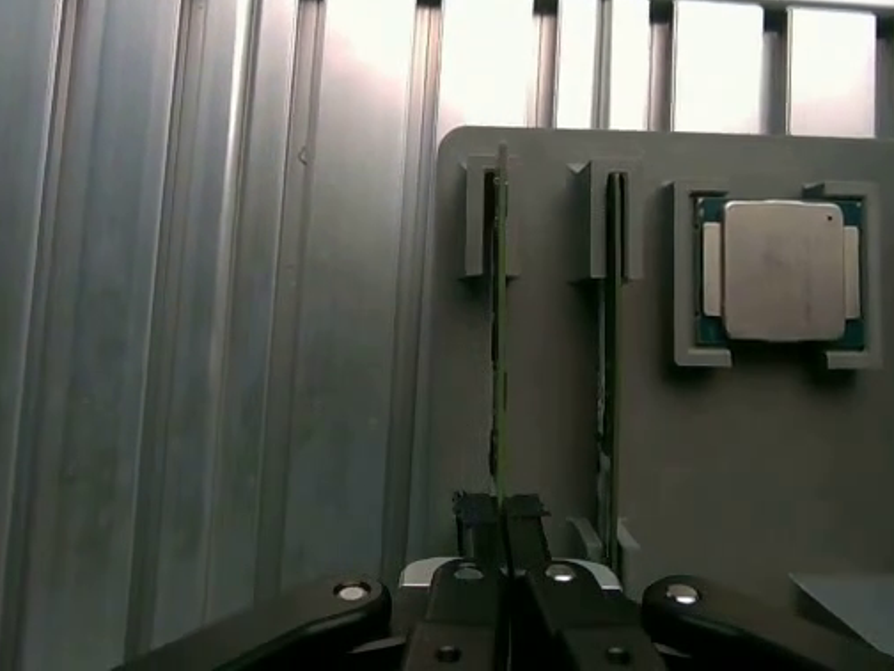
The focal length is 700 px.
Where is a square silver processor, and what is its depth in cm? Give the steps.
Location: (783, 245)
Opposite edges: (784, 201), (784, 341)
Span in pixels = 341 - 201 = 140 px
True span ~ 4.3 cm
Depth = focal length * true span / span in pixels = 700 * 4.3 / 140 = 21.5 cm
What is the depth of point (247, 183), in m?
0.232
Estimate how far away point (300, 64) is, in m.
0.237
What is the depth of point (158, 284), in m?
0.228
